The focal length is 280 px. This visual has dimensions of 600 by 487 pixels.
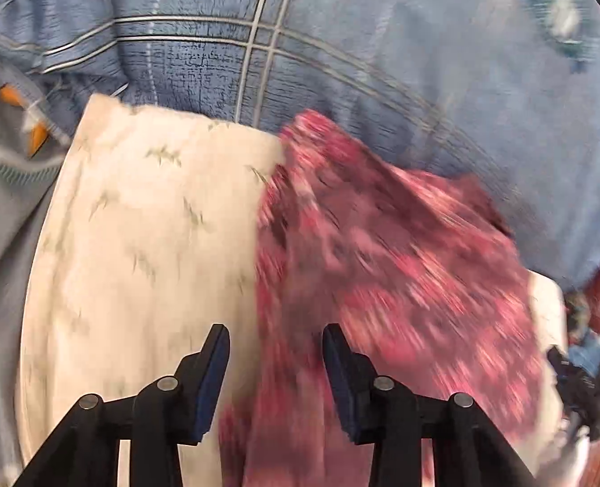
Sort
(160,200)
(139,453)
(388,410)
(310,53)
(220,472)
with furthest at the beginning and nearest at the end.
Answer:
1. (310,53)
2. (160,200)
3. (220,472)
4. (388,410)
5. (139,453)

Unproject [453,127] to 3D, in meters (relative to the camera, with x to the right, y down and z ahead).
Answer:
(0.176, -0.134, 0.260)

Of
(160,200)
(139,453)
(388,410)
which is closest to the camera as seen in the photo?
(139,453)

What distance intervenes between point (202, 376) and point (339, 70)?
25.9cm

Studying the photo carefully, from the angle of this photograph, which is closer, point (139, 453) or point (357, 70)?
point (139, 453)

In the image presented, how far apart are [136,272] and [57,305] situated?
55 millimetres

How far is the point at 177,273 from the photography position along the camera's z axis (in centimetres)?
15.0

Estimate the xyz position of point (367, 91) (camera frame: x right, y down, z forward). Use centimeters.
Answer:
(6.8, -14.9, 23.6)

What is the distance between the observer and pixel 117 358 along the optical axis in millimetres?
117

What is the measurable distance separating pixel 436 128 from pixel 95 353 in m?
0.36

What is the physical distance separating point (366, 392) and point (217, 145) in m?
0.19

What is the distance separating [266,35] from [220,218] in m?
0.17

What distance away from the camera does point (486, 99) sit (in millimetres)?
227

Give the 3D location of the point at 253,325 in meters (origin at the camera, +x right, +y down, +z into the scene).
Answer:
(-0.027, 0.049, 0.158)

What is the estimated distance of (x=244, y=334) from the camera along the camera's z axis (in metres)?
0.15

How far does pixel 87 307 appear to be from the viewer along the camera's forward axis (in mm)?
118

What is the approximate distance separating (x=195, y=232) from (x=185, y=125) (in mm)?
90

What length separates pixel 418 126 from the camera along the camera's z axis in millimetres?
265

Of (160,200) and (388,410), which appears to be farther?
(160,200)

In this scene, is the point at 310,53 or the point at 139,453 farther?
the point at 310,53

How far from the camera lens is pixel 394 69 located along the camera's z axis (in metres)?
0.22

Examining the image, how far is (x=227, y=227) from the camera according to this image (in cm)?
17.3

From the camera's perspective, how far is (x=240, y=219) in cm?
18.0
